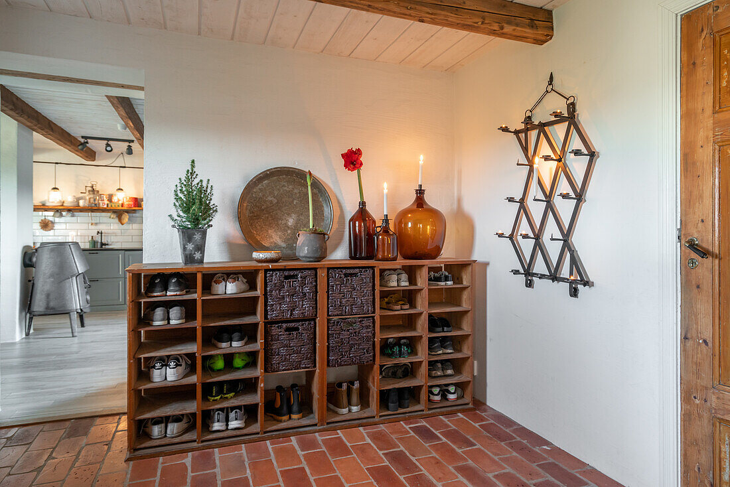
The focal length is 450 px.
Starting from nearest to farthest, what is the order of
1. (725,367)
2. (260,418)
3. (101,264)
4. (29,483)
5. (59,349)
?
(725,367), (29,483), (260,418), (59,349), (101,264)

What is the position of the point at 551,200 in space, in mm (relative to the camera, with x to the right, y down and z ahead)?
(1038, -242, 2494)

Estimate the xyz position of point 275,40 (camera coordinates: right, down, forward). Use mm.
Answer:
(-581, -1320, 2912)

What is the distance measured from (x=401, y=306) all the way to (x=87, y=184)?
6.61 metres

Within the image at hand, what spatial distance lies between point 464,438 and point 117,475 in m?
1.83

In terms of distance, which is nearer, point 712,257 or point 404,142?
point 712,257

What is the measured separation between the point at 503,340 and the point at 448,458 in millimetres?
900

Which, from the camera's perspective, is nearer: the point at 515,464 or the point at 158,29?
the point at 515,464

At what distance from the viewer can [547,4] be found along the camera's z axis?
8.01 ft

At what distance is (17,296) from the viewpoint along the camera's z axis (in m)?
5.00

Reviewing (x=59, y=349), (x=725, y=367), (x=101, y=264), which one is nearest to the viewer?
(x=725, y=367)

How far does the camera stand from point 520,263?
2.74 meters

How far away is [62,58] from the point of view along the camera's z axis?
8.53ft

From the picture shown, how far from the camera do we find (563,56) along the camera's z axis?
246cm

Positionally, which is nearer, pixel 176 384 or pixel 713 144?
pixel 713 144

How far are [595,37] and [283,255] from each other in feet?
7.14

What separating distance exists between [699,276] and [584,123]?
94 cm

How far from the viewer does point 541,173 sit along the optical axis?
2590mm

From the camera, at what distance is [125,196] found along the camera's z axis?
7.37m

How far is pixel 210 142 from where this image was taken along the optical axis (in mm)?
2879

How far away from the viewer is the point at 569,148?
238cm

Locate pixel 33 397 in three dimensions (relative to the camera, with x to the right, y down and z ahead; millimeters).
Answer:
(-2331, 1080, 3146)

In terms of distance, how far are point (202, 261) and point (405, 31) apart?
1.87 metres
